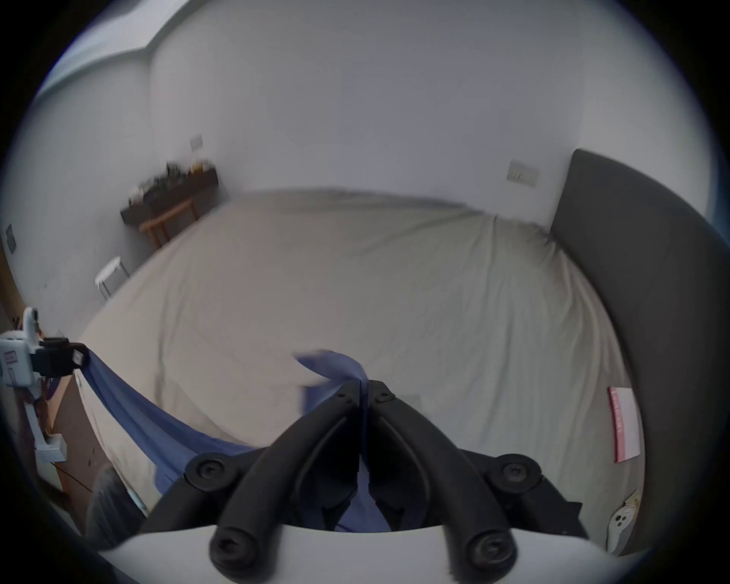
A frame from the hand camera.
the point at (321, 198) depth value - 104.7 cm.
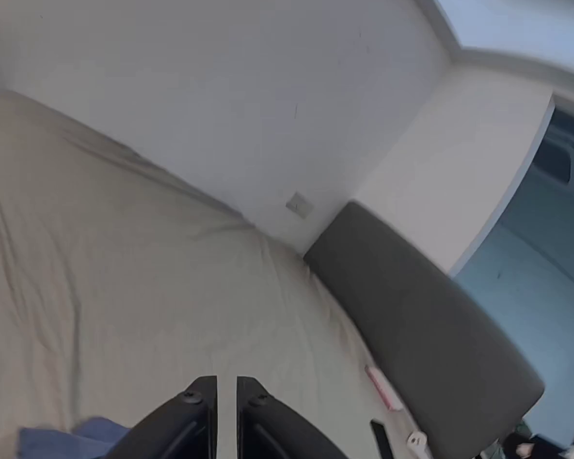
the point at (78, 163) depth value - 69.2 cm.
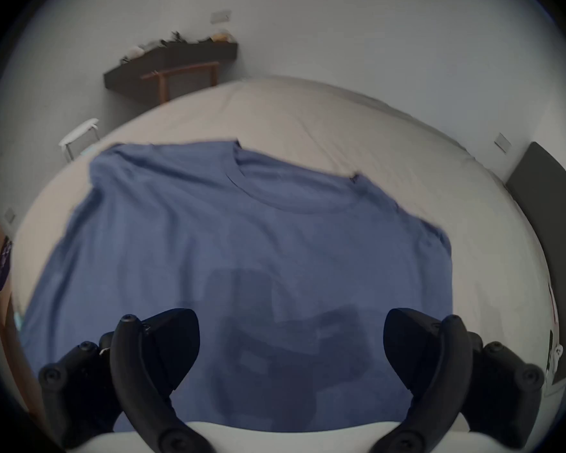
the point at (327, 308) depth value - 13.1 cm.
